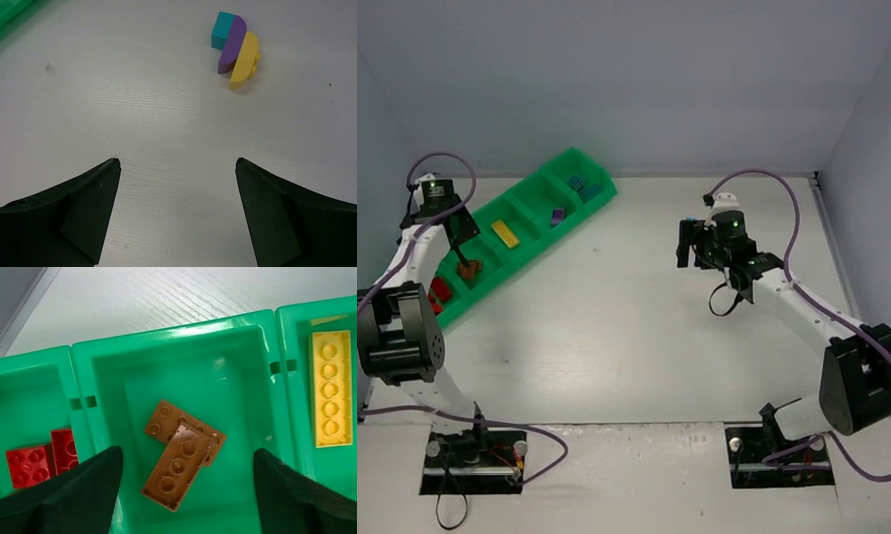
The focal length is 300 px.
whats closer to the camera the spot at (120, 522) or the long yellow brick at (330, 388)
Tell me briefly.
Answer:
The spot at (120, 522), I think.
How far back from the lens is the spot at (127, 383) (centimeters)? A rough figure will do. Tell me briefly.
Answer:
The spot at (127, 383) sits about 25 cm away.
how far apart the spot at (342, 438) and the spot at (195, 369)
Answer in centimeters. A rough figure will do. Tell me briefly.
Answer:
They're about 14 cm apart.
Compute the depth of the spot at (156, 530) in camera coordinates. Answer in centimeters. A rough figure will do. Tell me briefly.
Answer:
I'd estimate 24 cm.
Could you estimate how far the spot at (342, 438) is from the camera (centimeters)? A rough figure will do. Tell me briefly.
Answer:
Somewhere near 24 cm.
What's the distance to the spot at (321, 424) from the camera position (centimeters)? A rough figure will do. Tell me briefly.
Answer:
About 24 cm.
